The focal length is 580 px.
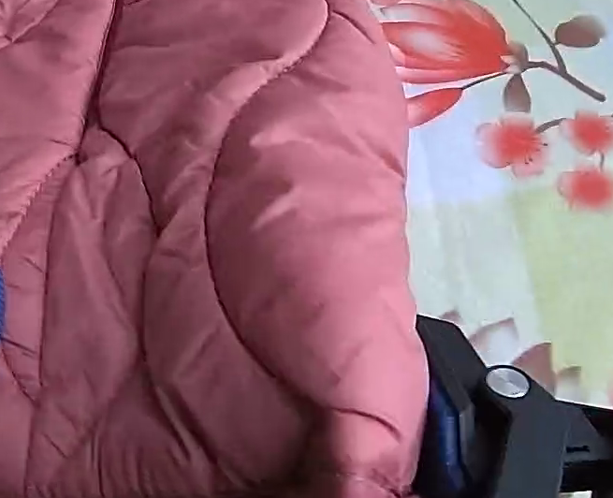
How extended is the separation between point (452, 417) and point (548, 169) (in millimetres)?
88

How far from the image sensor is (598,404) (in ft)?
0.365

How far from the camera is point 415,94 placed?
167mm

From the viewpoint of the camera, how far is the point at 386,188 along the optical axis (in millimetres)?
114

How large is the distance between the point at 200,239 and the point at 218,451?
42 mm

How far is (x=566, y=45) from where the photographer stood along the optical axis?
0.170 metres

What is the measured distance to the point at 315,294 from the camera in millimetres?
94

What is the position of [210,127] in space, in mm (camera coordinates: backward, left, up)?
(-128, 22, 28)

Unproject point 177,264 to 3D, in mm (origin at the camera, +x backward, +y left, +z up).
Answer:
(-110, 25, -3)

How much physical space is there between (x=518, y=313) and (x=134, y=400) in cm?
8.4

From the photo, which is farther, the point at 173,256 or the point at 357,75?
the point at 357,75

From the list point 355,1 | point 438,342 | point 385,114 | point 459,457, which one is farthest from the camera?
point 355,1

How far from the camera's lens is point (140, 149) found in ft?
0.447

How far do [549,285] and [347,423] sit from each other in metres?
0.071

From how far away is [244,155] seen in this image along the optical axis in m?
0.118

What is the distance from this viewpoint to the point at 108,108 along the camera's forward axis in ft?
0.497

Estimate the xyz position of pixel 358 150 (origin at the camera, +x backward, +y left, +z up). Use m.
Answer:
(-0.118, -0.011, 0.020)

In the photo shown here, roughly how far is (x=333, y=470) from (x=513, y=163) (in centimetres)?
10.1

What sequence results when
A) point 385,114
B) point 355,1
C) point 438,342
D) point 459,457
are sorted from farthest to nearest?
point 355,1 → point 385,114 → point 438,342 → point 459,457

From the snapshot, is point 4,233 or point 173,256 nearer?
point 173,256

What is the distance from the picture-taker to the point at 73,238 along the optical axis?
128 millimetres

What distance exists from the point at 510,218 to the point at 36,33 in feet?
0.568

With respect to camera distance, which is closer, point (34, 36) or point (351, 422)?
point (351, 422)
